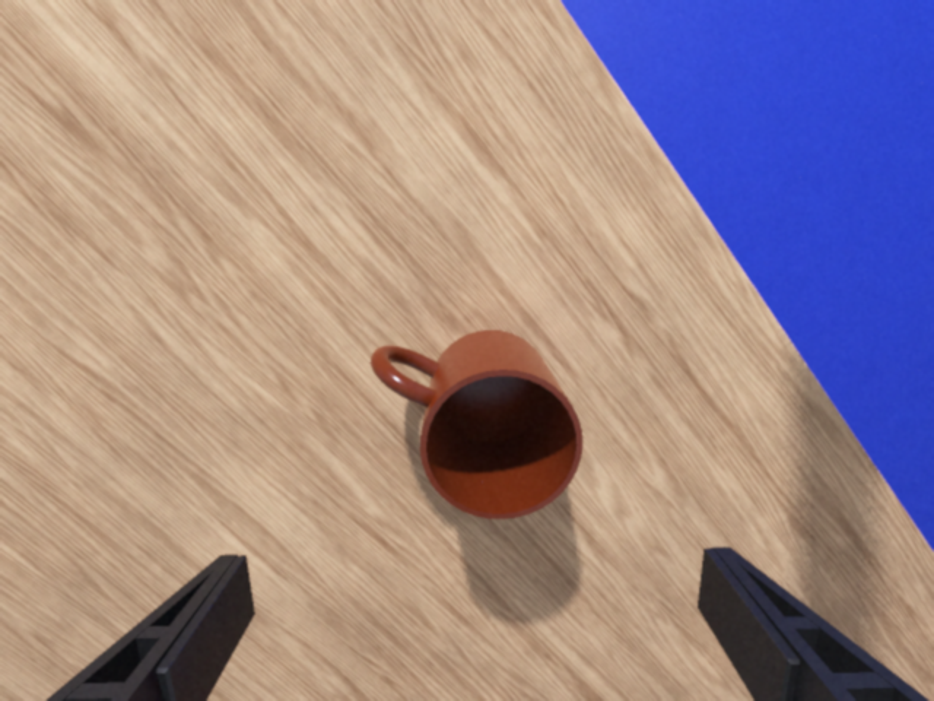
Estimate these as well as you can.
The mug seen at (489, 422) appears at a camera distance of 31.3cm.
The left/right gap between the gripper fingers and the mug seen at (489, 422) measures 1.2cm right.
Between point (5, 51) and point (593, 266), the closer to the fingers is point (593, 266).
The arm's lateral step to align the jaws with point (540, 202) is 4.1cm right.
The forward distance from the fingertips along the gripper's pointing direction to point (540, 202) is 19.6cm.
